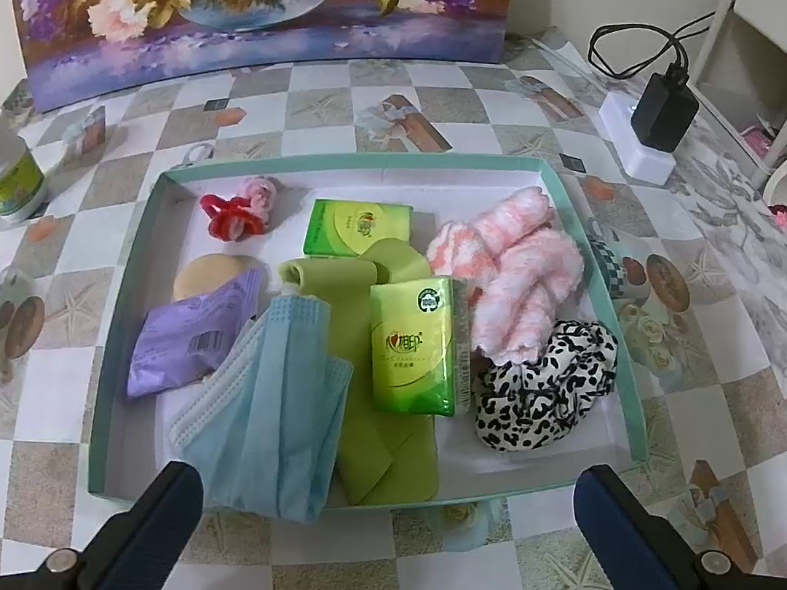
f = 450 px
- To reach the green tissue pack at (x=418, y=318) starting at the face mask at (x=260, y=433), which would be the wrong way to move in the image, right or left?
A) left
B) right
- A) left
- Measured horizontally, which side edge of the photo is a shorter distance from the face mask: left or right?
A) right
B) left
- B) left
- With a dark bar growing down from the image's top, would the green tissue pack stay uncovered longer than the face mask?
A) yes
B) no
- B) no
